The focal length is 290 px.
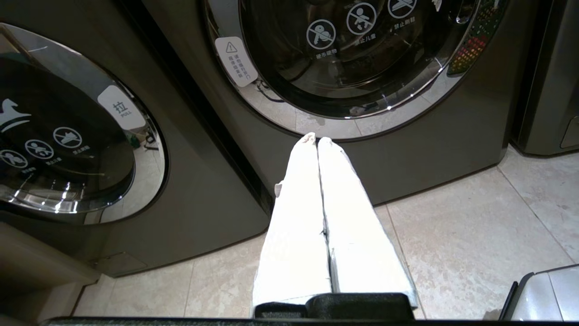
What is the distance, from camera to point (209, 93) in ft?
1.957

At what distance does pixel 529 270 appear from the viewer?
68.1 centimetres

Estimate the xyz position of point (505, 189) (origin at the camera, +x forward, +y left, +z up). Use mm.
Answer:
(826, -612, -64)

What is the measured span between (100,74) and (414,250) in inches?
33.37

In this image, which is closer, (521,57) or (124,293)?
(521,57)

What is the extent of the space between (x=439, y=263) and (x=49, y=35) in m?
0.961

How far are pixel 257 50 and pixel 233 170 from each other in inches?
13.20

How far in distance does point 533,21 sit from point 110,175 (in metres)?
0.969

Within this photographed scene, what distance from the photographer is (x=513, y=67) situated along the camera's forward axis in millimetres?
638

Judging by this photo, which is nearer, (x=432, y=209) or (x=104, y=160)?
(x=104, y=160)

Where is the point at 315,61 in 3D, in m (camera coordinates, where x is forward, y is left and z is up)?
(0.574, -0.048, 0.206)

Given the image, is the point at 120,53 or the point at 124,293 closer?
the point at 120,53

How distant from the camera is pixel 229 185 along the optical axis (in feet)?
2.609

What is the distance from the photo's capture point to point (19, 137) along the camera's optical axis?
0.584 m

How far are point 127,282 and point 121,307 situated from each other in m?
0.092

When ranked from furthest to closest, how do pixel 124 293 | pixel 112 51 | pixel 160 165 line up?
pixel 124 293, pixel 160 165, pixel 112 51

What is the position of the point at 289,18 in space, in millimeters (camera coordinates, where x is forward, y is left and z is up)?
(511, 1, 261)

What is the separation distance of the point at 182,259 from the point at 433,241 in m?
0.797

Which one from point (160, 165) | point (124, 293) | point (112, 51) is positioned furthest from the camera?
point (124, 293)

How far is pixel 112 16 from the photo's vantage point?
0.471 metres

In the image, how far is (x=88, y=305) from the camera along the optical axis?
1.085 metres

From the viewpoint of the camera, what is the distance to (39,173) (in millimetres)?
652

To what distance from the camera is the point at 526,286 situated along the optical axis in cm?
45.1
